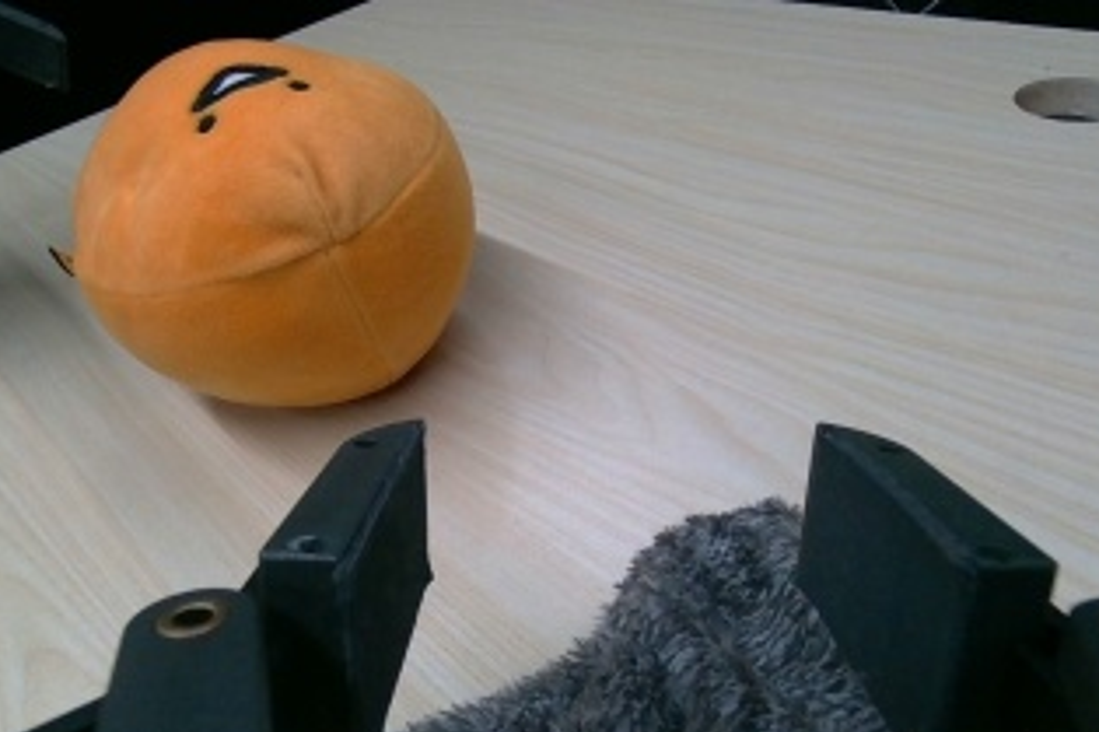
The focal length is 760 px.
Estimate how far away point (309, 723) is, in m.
0.07
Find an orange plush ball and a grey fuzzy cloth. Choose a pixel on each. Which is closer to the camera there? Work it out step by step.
Orange plush ball: pixel (278, 208), depth ≈ 20.3 cm
Grey fuzzy cloth: pixel (705, 670), depth ≈ 12.2 cm
Depths: 12.2 < 20.3
Closer to the camera: grey fuzzy cloth
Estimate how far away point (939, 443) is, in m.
0.21
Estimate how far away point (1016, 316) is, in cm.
24.4
